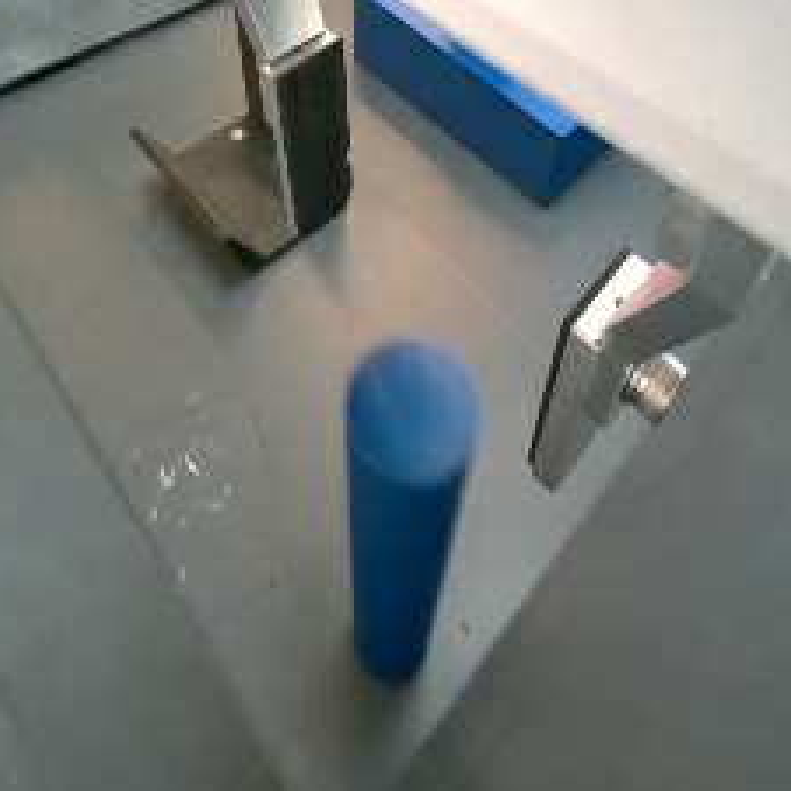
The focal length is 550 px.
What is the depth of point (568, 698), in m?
0.224
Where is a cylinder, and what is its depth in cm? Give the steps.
Pixel: (414, 411)
Edges: (351, 511), (456, 511)
Size in pixels = 456 - 351 = 105 px
Actual size ~ 3.3 cm
Depth = focal length * actual size / size in pixels = 550 * 3.3 / 105 = 17.3 cm
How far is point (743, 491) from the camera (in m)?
0.253
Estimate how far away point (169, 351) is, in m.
0.355
